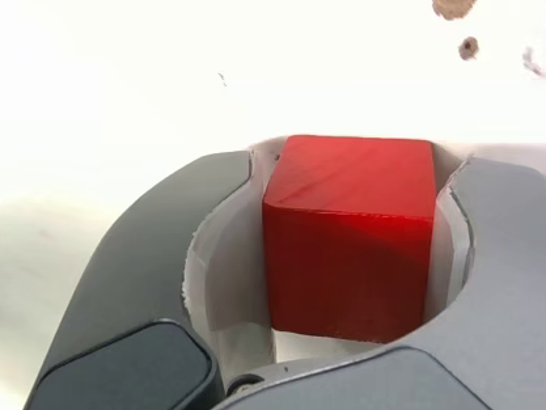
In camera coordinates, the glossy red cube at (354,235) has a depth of 11.3 centimetres.
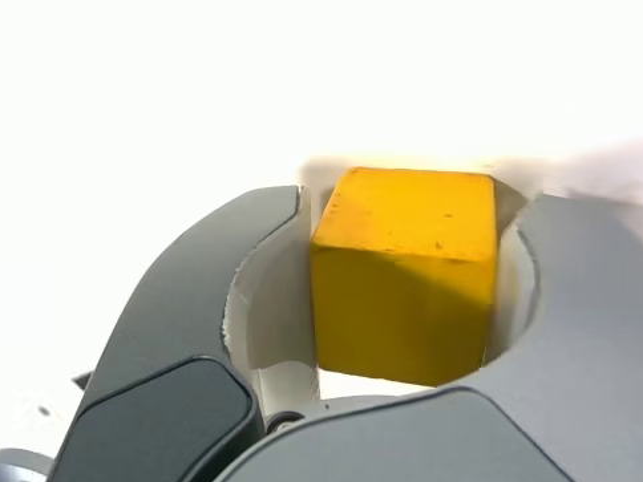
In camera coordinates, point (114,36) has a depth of 14.2 centimetres.
